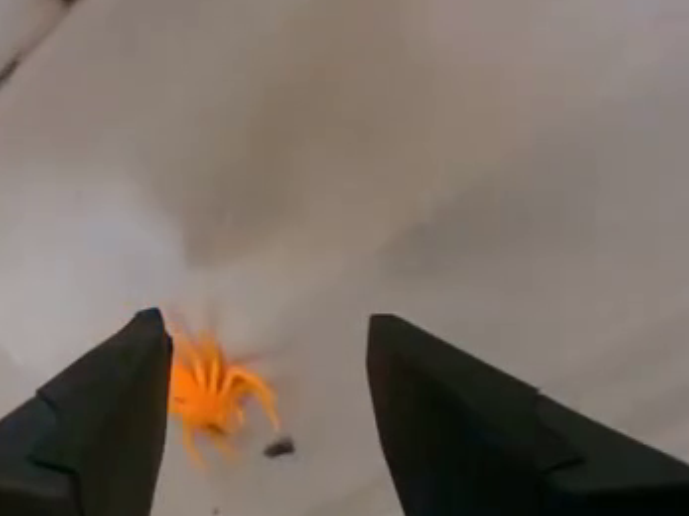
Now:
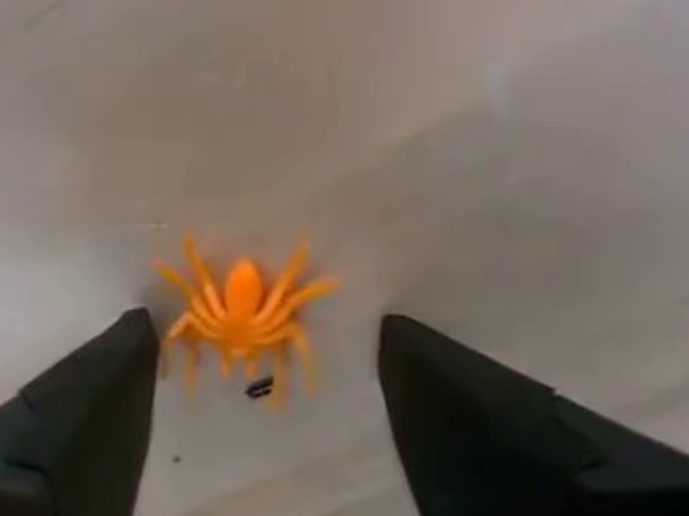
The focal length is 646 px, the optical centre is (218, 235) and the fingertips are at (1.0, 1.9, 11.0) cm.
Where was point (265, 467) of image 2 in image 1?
[289, 511]
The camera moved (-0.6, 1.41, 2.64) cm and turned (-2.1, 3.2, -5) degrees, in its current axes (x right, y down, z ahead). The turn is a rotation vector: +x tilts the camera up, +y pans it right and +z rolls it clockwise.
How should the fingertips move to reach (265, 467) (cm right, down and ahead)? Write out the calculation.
In image 1: (289, 511)
Lens distortion: small
Without the rotation = (289, 511) rotated by (2.1, -3.2, 5) degrees = (229, 486)
Disparity in x = 229 - 265 = -36 px
Pixels from centre = 229 - 218 = 11 px
Depth = (focal length * move right - pixels from centre * move ahead) / disparity = (646 * (-0.6) - 11 * 2.64) / (-36) = (-387.6 - 29.04) / (-36) = -416.64 / (-36) = 11.6 cm
Right of the camera = (x - centre x) * depth / focal length = (265 - 218) * 11.6 / 646 = 0.8 cm
Down from the camera = (y - centre y) * depth / focal length = (467 - 235) * 11.6 / 646 = 4.2 cm
Offset = (right, down, depth) - fingertips = (0.8, 4.2, 11.6) - (1.0, 1.9, 11.0) = (-0.2, 2.3, 0.6) cm
Would closing now pinch that exact spot? no
